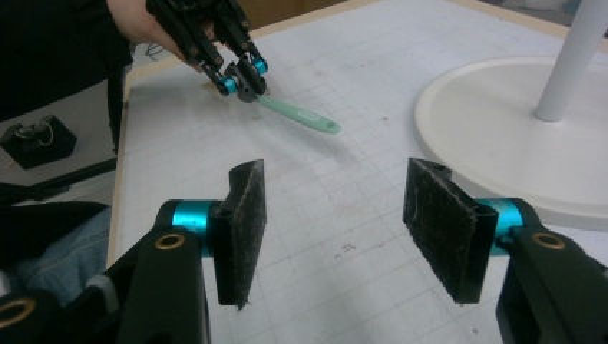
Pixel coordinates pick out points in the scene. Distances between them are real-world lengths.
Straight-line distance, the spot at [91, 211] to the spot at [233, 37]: 12 in.
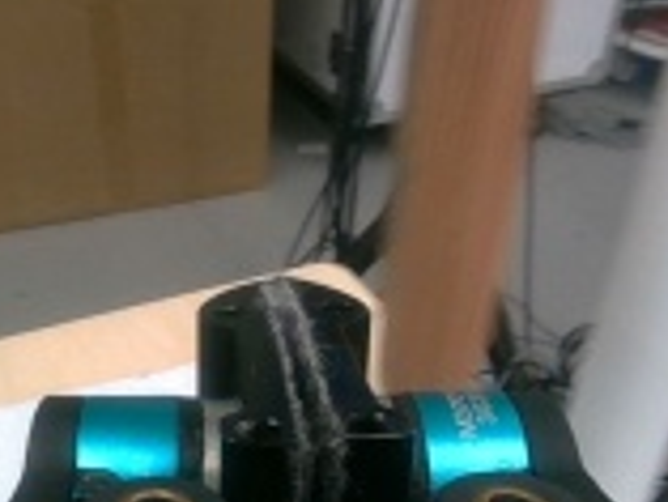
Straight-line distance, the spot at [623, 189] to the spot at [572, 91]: 22 in.
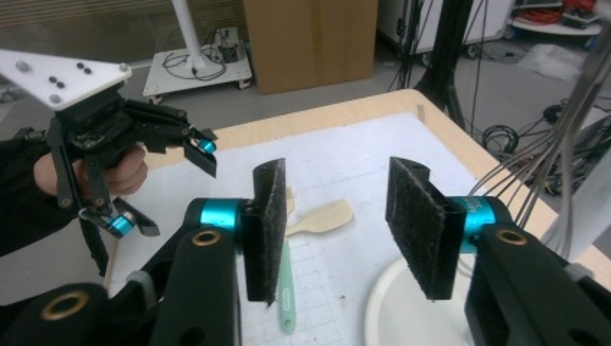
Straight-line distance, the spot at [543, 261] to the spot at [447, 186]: 16 in.
